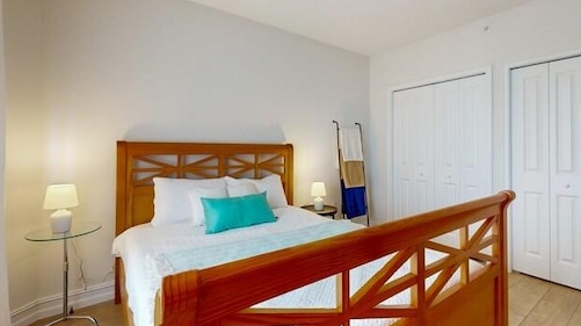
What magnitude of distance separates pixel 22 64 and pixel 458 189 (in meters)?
4.01

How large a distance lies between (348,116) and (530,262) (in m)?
2.54

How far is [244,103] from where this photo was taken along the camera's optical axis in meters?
3.18

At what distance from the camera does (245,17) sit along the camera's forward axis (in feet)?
10.3

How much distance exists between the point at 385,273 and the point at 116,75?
2.60 m

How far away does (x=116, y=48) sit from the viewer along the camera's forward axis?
2.56 m

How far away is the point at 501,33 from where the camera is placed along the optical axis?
274 centimetres

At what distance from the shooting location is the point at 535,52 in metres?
2.52

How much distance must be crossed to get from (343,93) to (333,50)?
22.6 inches

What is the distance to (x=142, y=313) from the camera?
133 centimetres

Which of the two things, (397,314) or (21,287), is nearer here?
(397,314)

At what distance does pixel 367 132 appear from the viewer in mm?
4218

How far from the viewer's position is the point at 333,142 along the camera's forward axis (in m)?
3.82

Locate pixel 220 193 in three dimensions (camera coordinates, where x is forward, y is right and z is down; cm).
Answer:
(254, -56, 24)

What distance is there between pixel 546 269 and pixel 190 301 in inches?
129

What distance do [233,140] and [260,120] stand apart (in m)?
0.38

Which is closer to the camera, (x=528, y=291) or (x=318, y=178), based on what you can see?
(x=528, y=291)

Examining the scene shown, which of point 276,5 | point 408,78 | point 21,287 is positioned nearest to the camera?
point 21,287

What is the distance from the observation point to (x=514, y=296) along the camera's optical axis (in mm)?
2378

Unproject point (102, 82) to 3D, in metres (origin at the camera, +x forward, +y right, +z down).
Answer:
(2.52, -1.51, -0.66)

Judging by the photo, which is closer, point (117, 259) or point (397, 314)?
point (397, 314)

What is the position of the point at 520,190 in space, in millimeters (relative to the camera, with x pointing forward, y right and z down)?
(2741, 2244, 270)

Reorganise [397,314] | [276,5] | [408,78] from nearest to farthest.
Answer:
[397,314] → [276,5] → [408,78]
